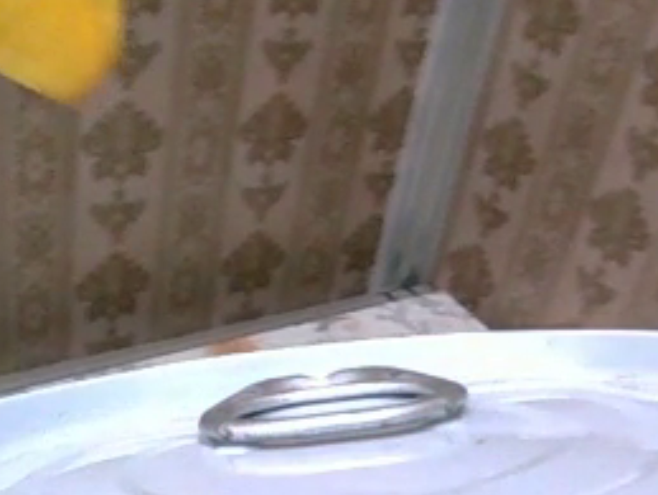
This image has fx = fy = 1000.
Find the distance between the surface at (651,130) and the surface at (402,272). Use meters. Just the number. 0.335
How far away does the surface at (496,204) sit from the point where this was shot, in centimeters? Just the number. 96.4
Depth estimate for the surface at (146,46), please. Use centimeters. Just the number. 78.2
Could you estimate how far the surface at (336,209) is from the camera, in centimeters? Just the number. 98.7
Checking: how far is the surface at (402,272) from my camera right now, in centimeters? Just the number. 105.9
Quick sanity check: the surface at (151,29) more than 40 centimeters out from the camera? yes
